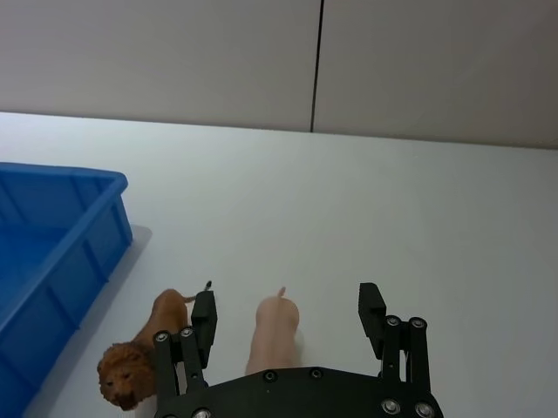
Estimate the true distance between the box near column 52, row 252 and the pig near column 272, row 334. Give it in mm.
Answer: approximately 161 mm
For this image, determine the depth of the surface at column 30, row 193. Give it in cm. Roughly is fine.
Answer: approximately 33 cm
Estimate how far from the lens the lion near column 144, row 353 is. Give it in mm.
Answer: approximately 183 mm
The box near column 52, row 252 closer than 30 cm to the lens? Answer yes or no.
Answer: yes
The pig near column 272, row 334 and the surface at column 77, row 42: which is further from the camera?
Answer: the surface at column 77, row 42
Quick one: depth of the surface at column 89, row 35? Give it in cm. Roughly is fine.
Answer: approximately 49 cm
